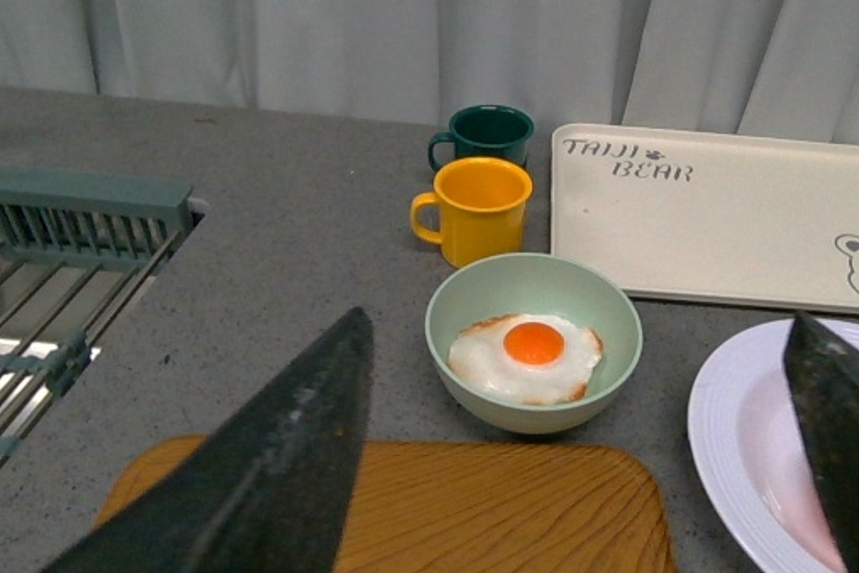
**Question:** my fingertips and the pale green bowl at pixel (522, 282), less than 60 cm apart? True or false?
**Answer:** True

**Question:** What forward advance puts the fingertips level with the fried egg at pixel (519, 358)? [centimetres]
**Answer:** Around 25 cm forward.

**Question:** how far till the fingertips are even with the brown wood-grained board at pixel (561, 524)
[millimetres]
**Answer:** Something like 145 mm.

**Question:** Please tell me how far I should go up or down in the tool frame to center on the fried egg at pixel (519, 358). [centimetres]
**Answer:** Go 23 cm down.

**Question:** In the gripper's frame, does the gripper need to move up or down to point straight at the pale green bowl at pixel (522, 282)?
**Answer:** Go down.

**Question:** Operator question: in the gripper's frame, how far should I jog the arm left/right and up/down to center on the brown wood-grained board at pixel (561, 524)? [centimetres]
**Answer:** You'd move 2 cm right and 26 cm down.

